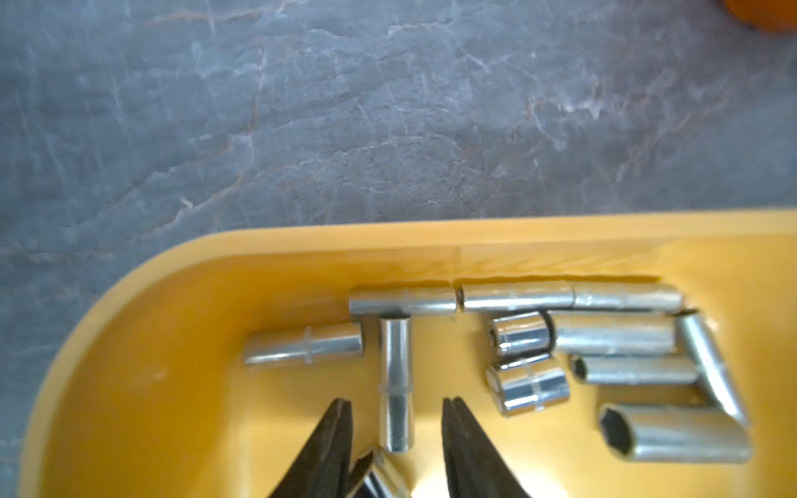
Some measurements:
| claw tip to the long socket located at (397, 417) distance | 2.0 centimeters |
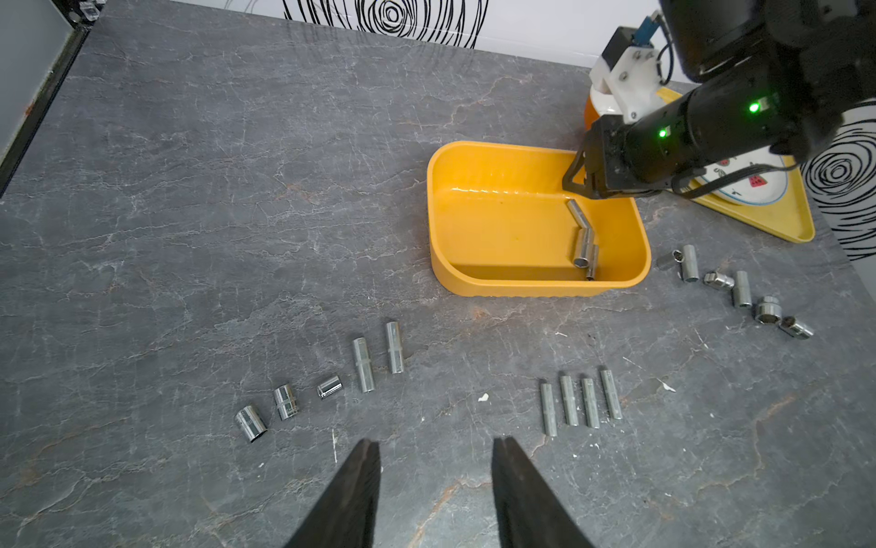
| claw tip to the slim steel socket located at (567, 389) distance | 27.3 centimeters |
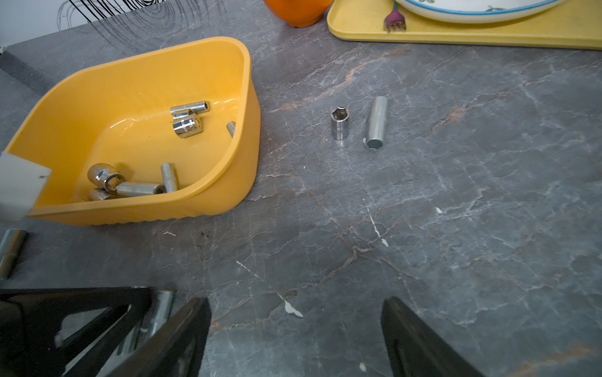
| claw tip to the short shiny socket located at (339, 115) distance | 15.7 centimeters |
